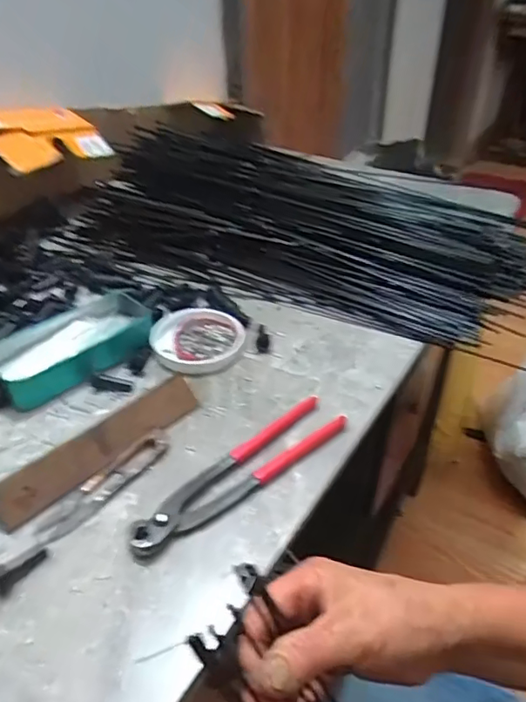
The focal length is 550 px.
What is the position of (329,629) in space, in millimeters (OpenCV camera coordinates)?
(35, 147, 290)

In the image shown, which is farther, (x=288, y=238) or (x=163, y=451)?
(x=288, y=238)

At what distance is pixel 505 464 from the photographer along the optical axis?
1.356 meters

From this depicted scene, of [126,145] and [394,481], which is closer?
[126,145]

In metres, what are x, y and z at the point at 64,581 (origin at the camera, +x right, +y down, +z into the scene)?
(-0.134, 0.155, 0.370)

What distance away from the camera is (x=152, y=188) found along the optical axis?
2.486 ft

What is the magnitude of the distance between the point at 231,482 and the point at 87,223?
1.692 feet

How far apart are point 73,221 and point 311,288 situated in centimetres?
38.4

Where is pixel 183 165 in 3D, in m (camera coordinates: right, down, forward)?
(-0.112, -0.260, 0.773)

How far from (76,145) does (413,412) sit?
90.0cm

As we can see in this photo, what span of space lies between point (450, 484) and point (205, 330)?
1.026 m

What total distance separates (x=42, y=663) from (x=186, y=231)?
52.5 cm

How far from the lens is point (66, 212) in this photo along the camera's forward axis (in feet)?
2.696

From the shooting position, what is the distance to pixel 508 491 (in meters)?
1.373

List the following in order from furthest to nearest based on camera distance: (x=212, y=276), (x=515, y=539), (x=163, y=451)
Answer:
(x=515, y=539) > (x=212, y=276) > (x=163, y=451)

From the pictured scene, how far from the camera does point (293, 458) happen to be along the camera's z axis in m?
0.446

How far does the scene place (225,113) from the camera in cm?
103.4

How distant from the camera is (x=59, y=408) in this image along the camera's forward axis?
49.8 centimetres

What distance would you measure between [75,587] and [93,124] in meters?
0.694

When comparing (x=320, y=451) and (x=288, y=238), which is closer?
(x=320, y=451)

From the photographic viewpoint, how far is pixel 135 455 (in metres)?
0.451

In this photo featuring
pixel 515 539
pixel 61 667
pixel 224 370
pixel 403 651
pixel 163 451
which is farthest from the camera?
pixel 515 539

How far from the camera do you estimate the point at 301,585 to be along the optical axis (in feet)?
1.038
